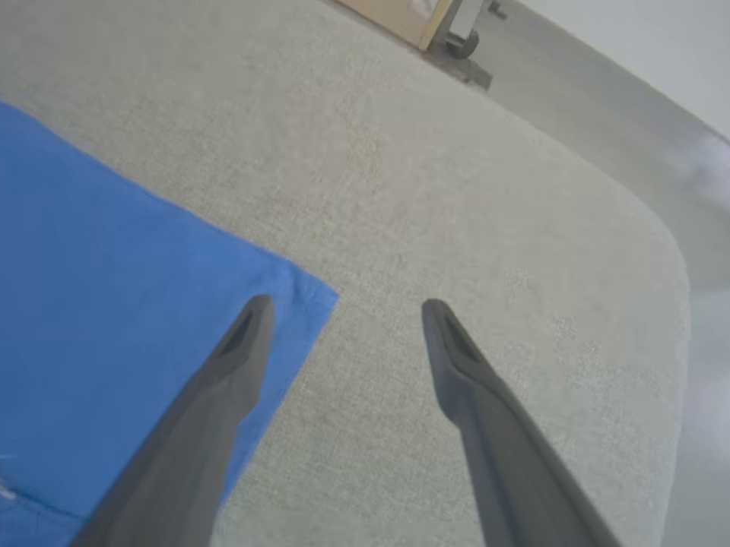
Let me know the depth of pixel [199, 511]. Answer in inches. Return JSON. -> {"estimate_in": 2.4}
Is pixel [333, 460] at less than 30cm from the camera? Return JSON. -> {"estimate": true}
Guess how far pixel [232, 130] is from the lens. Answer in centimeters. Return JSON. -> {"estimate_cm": 22.4}
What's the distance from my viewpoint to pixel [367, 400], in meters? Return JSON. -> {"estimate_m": 0.203}
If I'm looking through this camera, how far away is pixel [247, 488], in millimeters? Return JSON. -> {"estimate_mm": 177}
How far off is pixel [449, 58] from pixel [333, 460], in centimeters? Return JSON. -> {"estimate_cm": 84.8}
